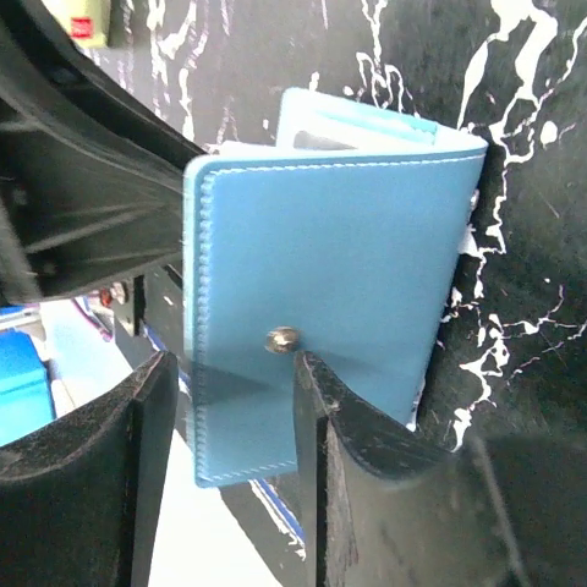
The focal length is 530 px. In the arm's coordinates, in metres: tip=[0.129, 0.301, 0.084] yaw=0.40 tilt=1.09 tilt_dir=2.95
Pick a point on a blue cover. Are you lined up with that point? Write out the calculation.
Blue cover: at (325, 229)
Going straight down, the gripper lands at: (232, 361)
Gap right in the picture ≈ 0.014 m
Gap up in the picture ≈ 0.039 m
Picture right, in the arm's axes = (cos(yaw), sin(yaw)) = (cos(0.40), sin(0.40)) = (0.921, 0.389)
Picture up, in the arm's axes = (-sin(yaw), cos(yaw)) = (-0.389, 0.921)
Move = gap right × picture right + gap up × picture up = 0.014 × (0.921, 0.389) + 0.039 × (-0.389, 0.921) = (-0.002, 0.041) m
Target = tip + move = (0.129, 0.301) + (-0.002, 0.041) = (0.127, 0.342) m
Distance to move = √((-0.002)² + 0.041²) = 0.041 m
Lined up (within 0.02 m)? 0.041 ≥ 0.02, so no
